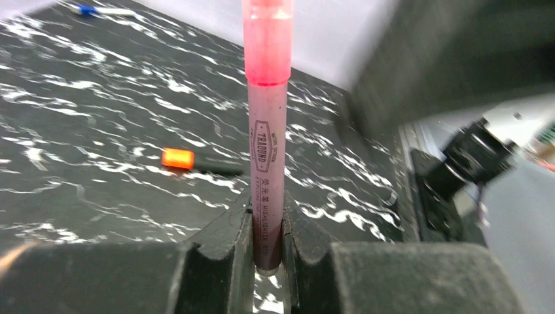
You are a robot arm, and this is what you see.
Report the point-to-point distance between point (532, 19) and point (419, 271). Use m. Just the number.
0.088

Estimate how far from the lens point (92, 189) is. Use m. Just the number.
0.312

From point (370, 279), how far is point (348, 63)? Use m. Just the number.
0.707

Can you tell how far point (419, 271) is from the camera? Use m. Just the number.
0.032

